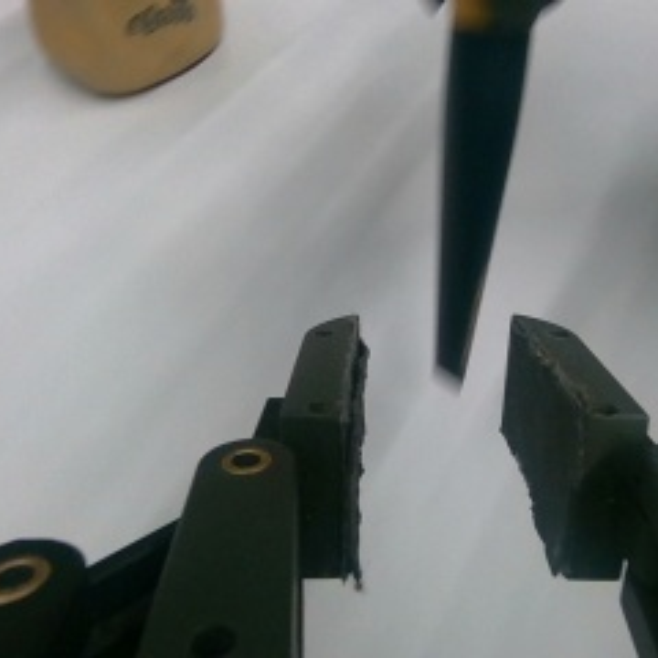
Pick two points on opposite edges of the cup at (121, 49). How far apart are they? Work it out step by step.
True size ≈ 7.3 cm
Endpoints: (45, 49), (212, 49)
Size in pixels = 212 − 45 = 167 px
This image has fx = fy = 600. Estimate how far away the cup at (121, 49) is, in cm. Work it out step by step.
Distance = focal length × true size / size in pixels = 600 × 7.3 / 167 = 26.2 cm
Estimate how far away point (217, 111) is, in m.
0.277
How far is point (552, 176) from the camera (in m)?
0.267
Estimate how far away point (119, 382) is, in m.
0.206
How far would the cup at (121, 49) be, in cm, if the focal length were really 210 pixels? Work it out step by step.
Distance = focal length × true size / size in pixels = 210 × 7.3 / 167 = 9.2 cm
